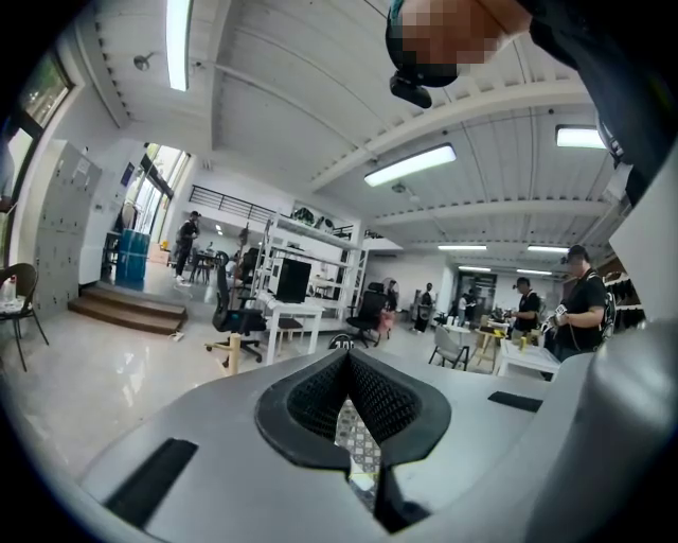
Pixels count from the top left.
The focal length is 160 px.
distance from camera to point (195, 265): 329cm.
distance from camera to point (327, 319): 345cm.
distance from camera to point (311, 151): 208cm.
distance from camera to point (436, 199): 259cm.
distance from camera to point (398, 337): 362cm.
